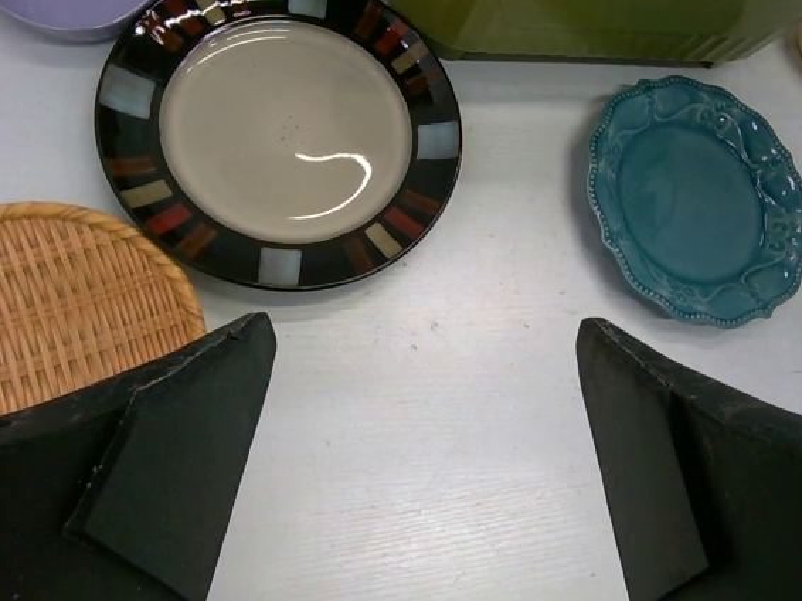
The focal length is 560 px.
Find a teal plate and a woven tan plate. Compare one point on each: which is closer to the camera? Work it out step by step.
Teal plate: at (697, 193), depth ≈ 44.5 cm
Woven tan plate: at (95, 304), depth ≈ 30.7 cm
Compare the depths: 30.7 < 44.5
Closer to the camera: woven tan plate
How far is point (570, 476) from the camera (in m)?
0.369
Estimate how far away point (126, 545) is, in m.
0.083
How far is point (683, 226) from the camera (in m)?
0.434
